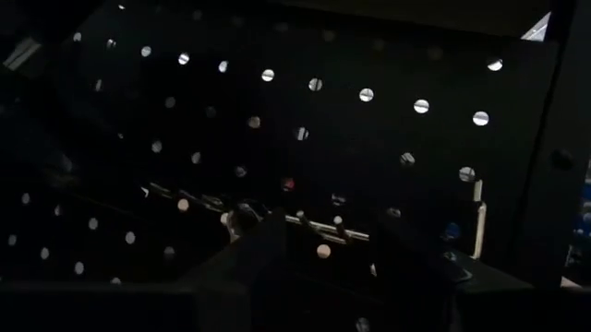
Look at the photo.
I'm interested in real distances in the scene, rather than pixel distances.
Between the point at (305, 202) and the point at (471, 211), how far is it? No need to be exact. Spell it out. Answer: nine centimetres
I need to know which of the point at (367, 98) and the point at (61, 53) is farther from the camera. Answer: the point at (61, 53)
Compute the depth of the point at (305, 202) in camera coordinates. No need to be exact. Spell it out. Answer: eighteen centimetres
How far are the point at (367, 98) and the point at (87, 91) from each other? No need to be exact. Spell it out. Answer: twenty centimetres
What is the range offset of the point at (87, 91) behind the point at (304, 221)? No need to be exact. Spell it out. Answer: four centimetres
Based on this photo, what's the distance between the point at (61, 53) and the point at (304, 221)? No need to be exact. Spell it out. Answer: twenty-three centimetres
How far from the camera would you say the point at (31, 30) is? No need to be exact. Spell it out. Answer: fifteen centimetres
i need the depth for the point at (471, 211)
No need to be exact. Spell it out. Answer: sixteen centimetres
